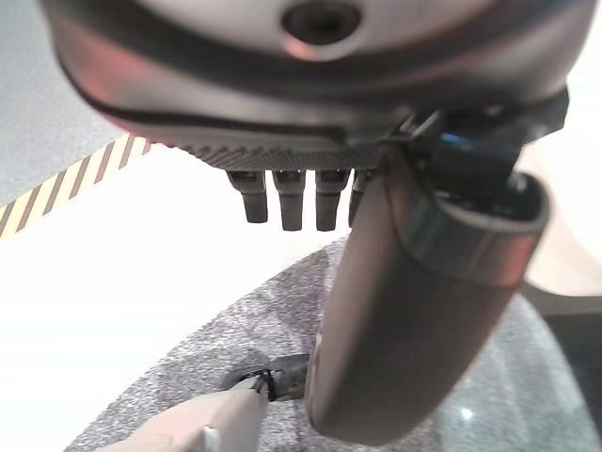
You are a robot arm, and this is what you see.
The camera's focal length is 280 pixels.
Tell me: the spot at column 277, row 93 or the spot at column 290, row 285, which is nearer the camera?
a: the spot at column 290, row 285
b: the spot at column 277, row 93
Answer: b
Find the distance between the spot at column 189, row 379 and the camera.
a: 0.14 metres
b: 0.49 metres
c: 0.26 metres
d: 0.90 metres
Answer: b
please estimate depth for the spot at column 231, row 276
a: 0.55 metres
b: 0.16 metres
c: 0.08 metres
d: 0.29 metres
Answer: a
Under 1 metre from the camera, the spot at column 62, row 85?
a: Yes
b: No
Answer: a
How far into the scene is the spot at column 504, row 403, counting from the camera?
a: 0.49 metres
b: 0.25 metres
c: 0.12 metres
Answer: a
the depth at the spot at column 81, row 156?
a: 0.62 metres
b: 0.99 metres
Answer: a
